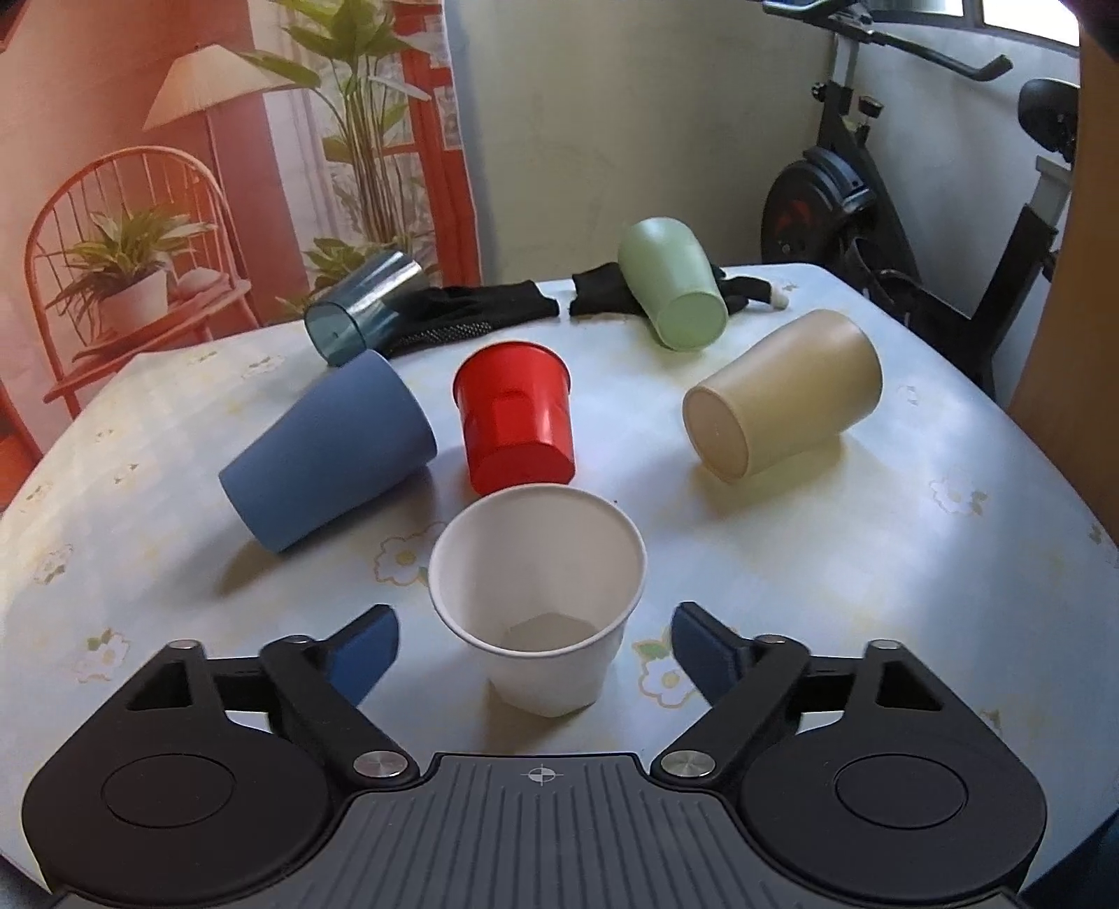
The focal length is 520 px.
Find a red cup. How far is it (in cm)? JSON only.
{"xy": [515, 420], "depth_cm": 23.4}
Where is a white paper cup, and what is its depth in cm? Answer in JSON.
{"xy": [539, 595], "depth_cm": 16.5}
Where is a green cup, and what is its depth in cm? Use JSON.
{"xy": [675, 294], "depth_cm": 33.0}
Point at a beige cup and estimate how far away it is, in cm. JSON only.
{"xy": [784, 396], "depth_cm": 22.9}
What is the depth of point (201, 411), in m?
0.38
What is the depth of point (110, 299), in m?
0.63
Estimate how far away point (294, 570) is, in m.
0.24
